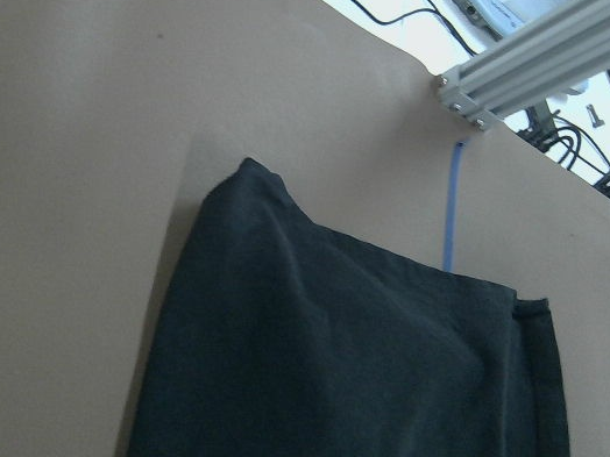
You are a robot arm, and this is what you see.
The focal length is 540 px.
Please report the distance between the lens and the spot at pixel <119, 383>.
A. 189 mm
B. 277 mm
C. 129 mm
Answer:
B
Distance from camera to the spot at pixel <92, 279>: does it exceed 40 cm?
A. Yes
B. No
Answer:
B
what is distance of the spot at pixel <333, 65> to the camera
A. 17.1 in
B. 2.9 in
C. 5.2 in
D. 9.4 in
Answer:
A
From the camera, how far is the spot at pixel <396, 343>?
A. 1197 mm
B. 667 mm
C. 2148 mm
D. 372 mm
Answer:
D
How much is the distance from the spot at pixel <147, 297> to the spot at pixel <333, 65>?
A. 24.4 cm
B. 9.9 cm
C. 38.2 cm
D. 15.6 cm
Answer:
A
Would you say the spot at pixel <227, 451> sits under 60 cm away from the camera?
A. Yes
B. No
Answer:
A
